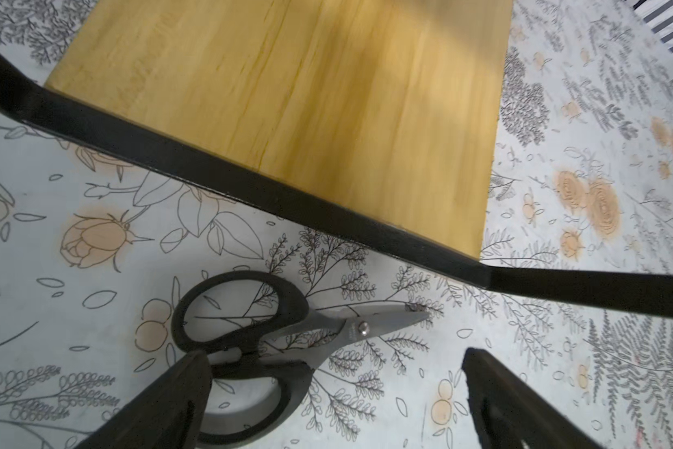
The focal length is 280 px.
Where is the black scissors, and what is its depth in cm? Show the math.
Location: (235, 429)
Edge pixels: (234, 271), (312, 378)
Size in pixels = √((312 − 234)² + (378 − 271)²) = 132 px
True size ≈ 5.3 cm
Distance = focal length × true size ÷ size in pixels = 280 × 5.3 ÷ 132 = 11.2 cm
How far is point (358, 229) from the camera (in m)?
0.122
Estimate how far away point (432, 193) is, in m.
0.144
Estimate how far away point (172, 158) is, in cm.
10.0
